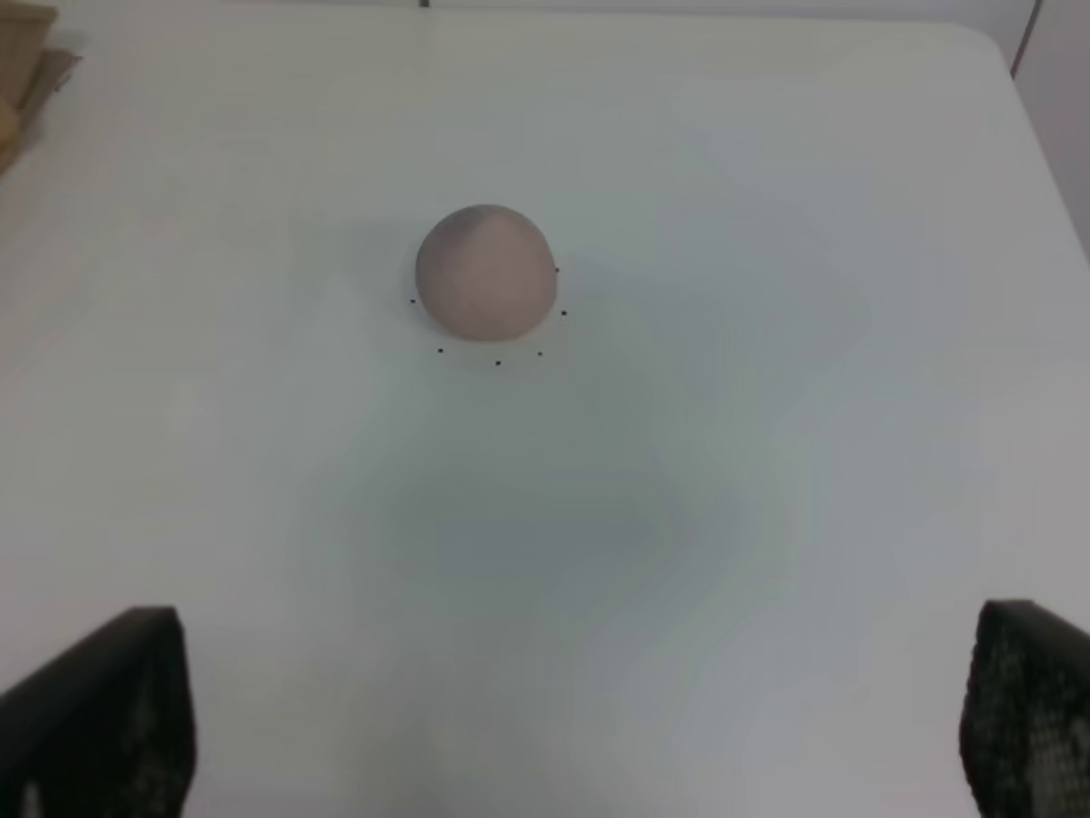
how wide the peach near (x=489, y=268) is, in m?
The peach near (x=489, y=268): about 0.066 m.
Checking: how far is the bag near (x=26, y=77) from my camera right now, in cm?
56.4 cm.
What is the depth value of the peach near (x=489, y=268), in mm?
471 mm.
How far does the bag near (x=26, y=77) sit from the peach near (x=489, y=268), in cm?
roughly 29.5 cm
